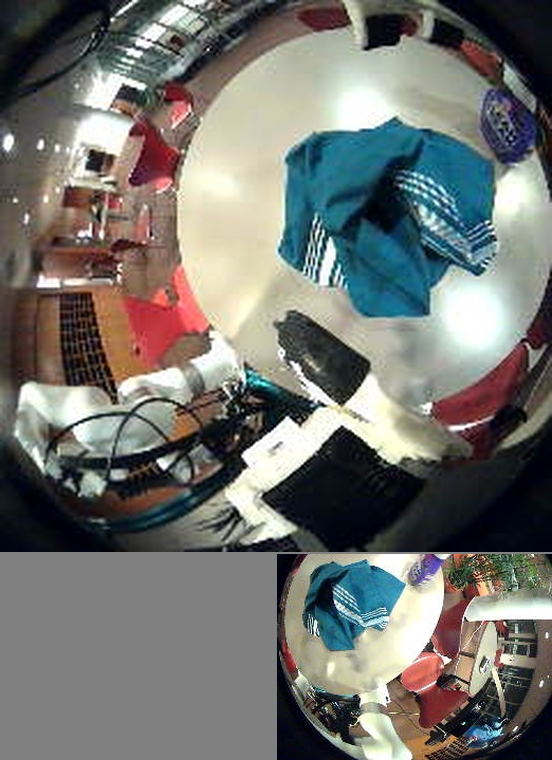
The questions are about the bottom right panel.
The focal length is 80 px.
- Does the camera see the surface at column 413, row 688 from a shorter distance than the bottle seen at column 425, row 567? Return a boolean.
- False
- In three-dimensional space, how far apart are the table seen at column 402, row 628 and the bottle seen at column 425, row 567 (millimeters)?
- ~200 mm
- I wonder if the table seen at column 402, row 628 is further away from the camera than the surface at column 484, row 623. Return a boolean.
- False
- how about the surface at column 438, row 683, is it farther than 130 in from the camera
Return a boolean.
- False
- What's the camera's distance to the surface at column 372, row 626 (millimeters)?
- ~208 mm
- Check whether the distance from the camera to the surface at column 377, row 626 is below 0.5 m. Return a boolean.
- True
